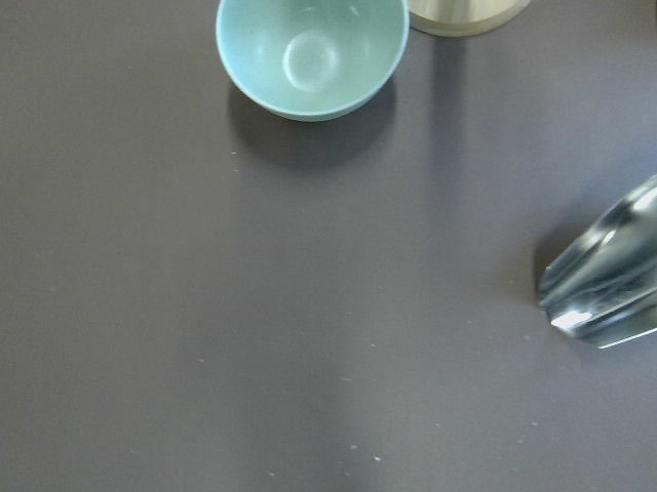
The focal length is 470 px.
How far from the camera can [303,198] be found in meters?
0.38

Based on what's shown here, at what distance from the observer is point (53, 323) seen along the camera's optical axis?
0.38 m

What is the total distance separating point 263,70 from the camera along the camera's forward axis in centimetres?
36.6

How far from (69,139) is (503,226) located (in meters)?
0.36

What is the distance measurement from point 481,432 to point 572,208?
0.18 metres

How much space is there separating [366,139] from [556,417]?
255 mm

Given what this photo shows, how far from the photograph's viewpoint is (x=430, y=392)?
0.36 metres

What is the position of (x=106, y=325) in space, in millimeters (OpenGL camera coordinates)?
(-176, -64, -375)

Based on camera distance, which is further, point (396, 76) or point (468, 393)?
point (396, 76)

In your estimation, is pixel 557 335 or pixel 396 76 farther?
pixel 396 76

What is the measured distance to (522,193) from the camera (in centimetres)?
36.9

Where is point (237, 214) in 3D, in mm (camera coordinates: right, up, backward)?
(-74, 24, -379)

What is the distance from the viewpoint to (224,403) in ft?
1.20

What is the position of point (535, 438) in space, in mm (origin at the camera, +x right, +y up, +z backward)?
(152, -144, -351)

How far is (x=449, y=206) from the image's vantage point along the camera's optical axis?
1.218 feet

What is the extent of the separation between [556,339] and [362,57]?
26.3cm

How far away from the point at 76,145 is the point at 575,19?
0.42 meters

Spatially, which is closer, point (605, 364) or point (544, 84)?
point (605, 364)

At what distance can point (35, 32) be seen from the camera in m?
0.40

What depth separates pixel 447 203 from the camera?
1.219 feet

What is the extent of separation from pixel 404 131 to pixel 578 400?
242mm
